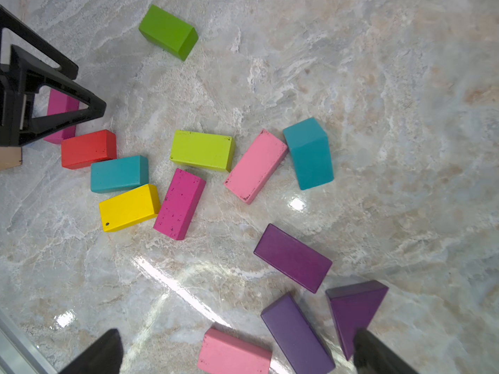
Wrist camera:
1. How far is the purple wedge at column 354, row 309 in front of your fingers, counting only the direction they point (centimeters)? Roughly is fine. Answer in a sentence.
Along where the gripper points, the separation between its tips and the purple wedge at column 354, row 309 is 6 centimeters.
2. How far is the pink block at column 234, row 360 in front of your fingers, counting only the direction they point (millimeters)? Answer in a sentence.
Ignoring sideways offset, the pink block at column 234, row 360 is ahead of the fingertips along the gripper's pointing direction by 62 millimeters.
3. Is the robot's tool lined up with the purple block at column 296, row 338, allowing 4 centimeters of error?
No
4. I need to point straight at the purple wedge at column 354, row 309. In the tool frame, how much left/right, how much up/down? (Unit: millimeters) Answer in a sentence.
To line the gripper up with the purple wedge at column 354, row 309 in its own frame, it should move 81 millimeters to the right and 51 millimeters down.
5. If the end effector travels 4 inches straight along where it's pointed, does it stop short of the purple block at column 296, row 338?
No
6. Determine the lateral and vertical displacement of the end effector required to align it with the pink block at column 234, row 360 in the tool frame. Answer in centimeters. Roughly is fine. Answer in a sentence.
The in-plane displacement from the gripper axis to the pink block at column 234, row 360 amounts to 1 centimeter to the left and 11 centimeters down.
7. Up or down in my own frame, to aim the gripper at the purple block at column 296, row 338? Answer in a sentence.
For pointing at the purple block at column 296, row 338, the required vertical shift in the tool frame is down.
